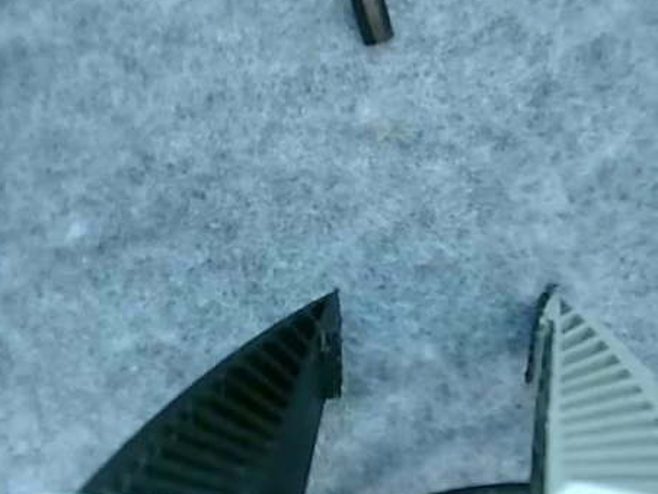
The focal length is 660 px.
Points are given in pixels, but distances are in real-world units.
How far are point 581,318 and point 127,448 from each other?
73mm

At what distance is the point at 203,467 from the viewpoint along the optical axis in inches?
3.52

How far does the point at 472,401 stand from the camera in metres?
0.122

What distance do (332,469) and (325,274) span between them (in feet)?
0.130

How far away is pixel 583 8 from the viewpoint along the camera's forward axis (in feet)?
0.330

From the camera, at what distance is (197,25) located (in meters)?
0.111

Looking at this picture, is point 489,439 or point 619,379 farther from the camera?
point 489,439

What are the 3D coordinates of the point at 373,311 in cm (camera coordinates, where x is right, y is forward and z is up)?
(0.8, 12.0, -1.2)

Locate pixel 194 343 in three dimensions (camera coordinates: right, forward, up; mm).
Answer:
(-25, 127, -18)

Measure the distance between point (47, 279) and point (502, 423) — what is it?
0.293 feet

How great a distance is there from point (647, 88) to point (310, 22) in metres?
0.056

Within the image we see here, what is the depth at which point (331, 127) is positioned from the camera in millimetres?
112

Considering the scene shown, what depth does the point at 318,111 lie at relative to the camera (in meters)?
0.112

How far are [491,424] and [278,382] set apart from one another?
1.70 inches

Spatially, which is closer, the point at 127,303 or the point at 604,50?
the point at 604,50

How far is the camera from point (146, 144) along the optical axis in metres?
0.118

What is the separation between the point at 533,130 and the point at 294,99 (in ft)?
0.133

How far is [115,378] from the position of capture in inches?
5.19

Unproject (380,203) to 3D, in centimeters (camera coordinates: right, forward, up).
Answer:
(0.9, 11.4, 0.8)

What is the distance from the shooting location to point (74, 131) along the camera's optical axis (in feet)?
0.392
